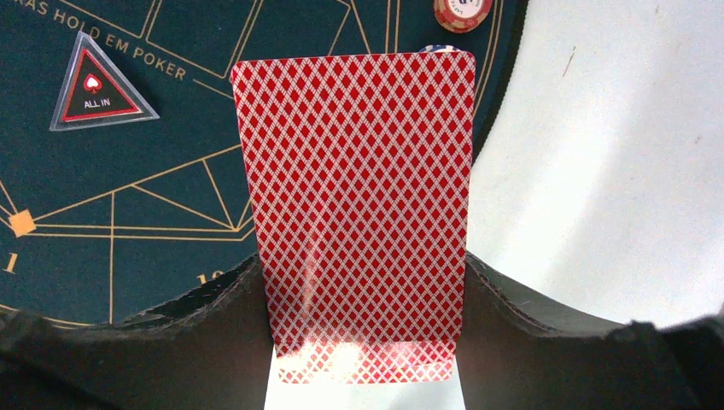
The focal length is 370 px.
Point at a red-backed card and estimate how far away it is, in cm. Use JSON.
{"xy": [355, 121], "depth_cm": 9.7}
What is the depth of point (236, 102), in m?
0.10
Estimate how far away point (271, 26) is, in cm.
26.9
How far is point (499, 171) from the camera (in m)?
0.30
